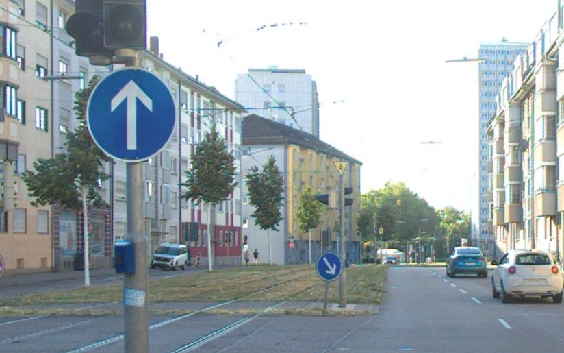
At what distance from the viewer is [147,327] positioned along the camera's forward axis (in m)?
20.5

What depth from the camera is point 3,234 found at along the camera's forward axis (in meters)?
58.9

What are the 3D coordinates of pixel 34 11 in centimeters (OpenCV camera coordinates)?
(-1349, -861, 6409)

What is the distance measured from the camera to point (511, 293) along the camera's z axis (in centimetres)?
2977

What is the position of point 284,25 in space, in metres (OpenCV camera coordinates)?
(0.08, -3.00, 23.54)

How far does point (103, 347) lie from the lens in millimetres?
16369

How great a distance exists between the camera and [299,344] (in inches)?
659

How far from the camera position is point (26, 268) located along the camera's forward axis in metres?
61.7

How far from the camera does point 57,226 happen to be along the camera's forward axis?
66.9 metres

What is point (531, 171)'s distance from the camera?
73.1m

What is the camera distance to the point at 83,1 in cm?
745
